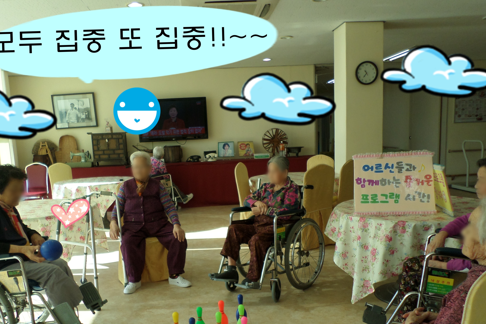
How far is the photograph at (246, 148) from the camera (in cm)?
875.0
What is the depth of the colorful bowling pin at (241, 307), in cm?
298.7
